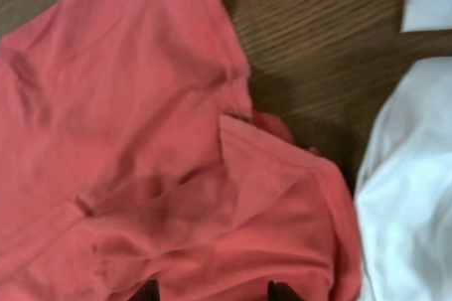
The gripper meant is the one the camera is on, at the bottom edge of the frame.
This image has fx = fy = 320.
- Relative to the TCP, is the red fabric @ (x=95, y=182) off to the right? (Y/N)
- N
- How far must you still advance to be level with the red fabric @ (x=95, y=182) (cm)?
- 14.5 cm
